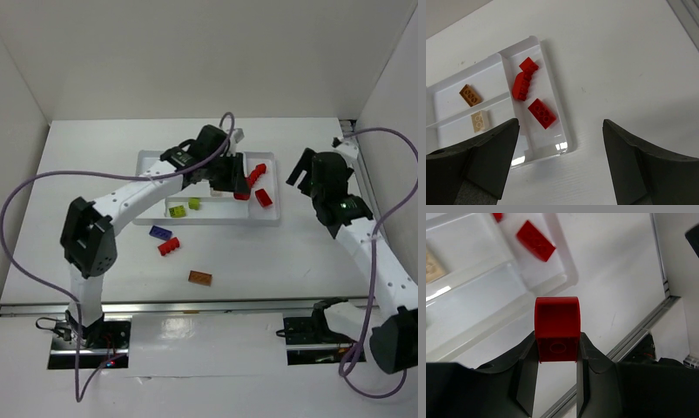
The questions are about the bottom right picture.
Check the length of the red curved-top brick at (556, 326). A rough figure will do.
That's around 5cm.
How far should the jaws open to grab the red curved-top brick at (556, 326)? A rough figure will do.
Around 3cm across.
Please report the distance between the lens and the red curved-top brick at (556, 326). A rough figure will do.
Estimated at 13cm.
